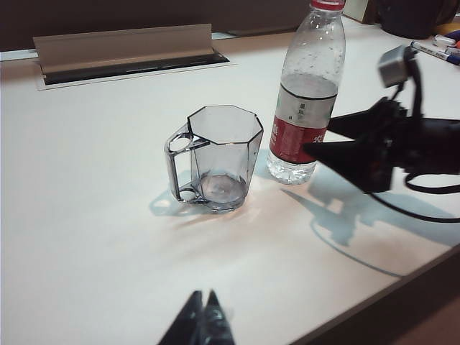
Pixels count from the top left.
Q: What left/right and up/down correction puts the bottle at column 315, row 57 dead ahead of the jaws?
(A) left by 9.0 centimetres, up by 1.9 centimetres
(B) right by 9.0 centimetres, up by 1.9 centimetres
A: B
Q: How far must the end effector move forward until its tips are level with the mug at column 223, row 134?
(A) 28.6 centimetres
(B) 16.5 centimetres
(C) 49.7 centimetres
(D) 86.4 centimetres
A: A
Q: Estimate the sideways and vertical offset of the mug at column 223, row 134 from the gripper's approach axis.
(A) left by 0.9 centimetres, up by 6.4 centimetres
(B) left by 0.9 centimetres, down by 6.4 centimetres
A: B
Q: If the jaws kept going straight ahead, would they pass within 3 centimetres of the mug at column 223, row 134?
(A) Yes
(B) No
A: B
